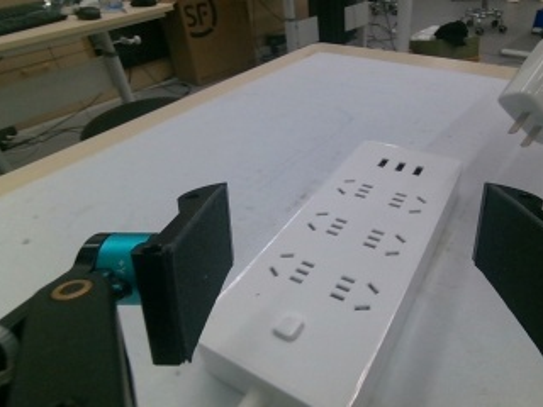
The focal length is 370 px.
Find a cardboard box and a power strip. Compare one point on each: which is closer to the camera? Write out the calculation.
Cardboard box: at (207, 26), depth ≈ 241.6 cm
Power strip: at (304, 326), depth ≈ 17.7 cm
Depths: 17.7 < 241.6
Closer: power strip
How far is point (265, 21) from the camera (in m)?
2.80
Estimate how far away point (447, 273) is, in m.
0.24
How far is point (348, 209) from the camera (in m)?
0.25
